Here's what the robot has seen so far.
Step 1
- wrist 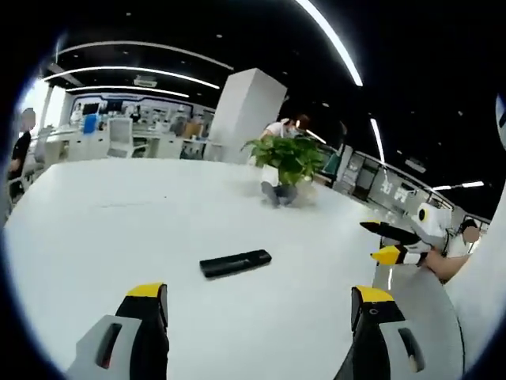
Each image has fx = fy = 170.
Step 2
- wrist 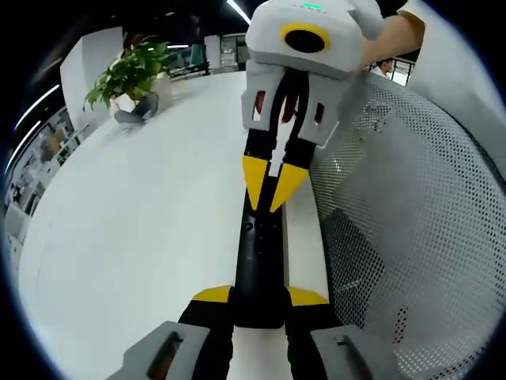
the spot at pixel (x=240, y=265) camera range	133 mm
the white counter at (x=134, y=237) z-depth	155 mm
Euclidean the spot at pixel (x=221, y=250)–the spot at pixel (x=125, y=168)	276 mm
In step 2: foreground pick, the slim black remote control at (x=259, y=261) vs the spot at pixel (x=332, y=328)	the spot at pixel (x=332, y=328)
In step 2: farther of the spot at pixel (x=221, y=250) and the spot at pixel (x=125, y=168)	the spot at pixel (x=125, y=168)
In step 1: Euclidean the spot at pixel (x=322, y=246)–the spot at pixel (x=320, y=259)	81 mm
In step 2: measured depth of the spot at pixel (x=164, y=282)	127 mm
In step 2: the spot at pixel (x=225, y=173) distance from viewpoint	220 mm
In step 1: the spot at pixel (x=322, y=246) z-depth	488 mm
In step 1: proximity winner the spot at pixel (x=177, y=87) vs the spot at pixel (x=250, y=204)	the spot at pixel (x=250, y=204)
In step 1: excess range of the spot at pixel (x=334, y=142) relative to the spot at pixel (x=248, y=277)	1554 mm
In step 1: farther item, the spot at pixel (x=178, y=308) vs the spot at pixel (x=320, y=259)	the spot at pixel (x=320, y=259)
